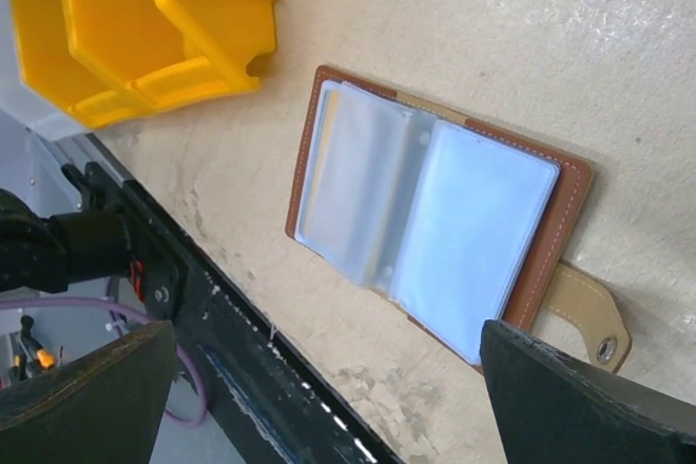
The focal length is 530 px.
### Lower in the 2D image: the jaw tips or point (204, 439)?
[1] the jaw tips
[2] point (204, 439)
2

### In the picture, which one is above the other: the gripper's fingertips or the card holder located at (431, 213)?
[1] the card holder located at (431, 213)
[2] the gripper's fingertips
1

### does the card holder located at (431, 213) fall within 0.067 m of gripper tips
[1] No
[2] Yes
1

